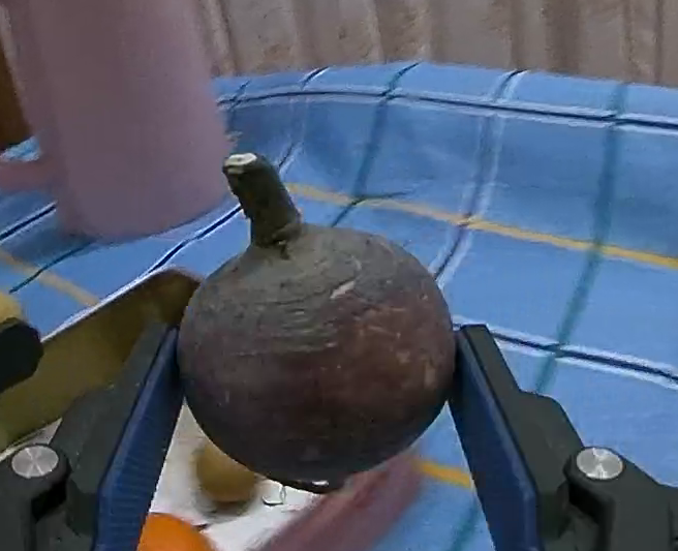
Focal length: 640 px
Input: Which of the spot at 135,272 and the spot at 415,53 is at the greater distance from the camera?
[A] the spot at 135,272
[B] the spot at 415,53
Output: B
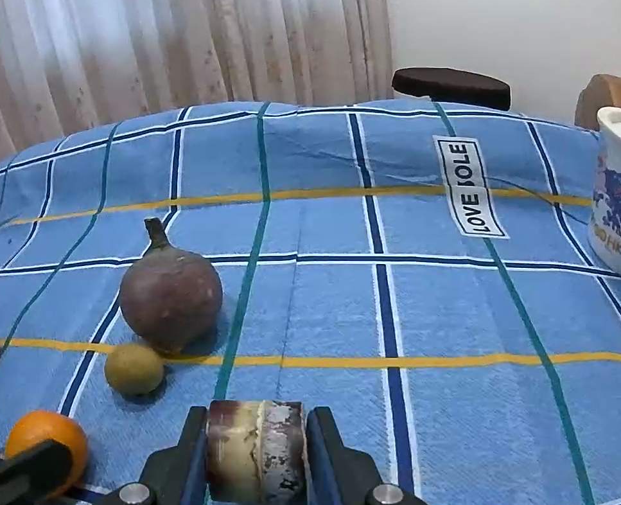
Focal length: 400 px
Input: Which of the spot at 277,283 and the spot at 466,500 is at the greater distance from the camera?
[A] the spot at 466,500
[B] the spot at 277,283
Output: B
